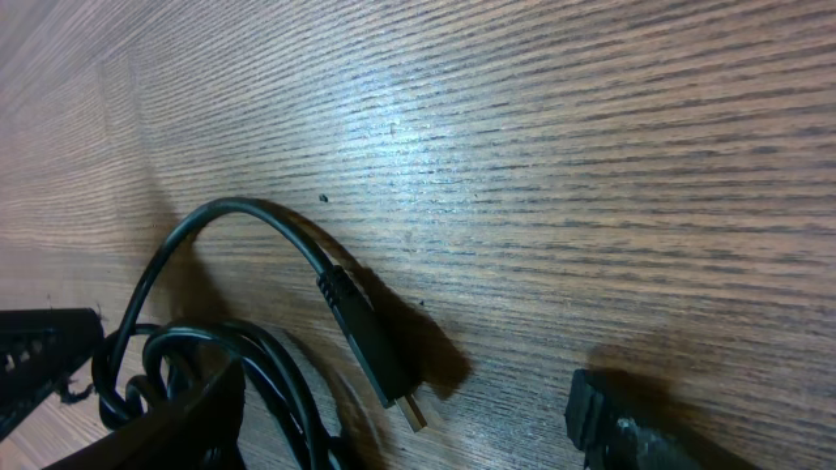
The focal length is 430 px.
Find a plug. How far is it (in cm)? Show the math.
Position in the image: (389, 377)
Opposite edges: (330, 269), (420, 428)
Size in the image = √((420 − 330)² + (428 − 269)²) = 183 px
Real size ≈ 5.3 cm
Distance from the camera = focal length × real size / size in the image = 430 × 5.3 / 183 = 12.5 cm
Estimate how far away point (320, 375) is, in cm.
14.9
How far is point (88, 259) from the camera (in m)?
0.259
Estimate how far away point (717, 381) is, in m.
0.083
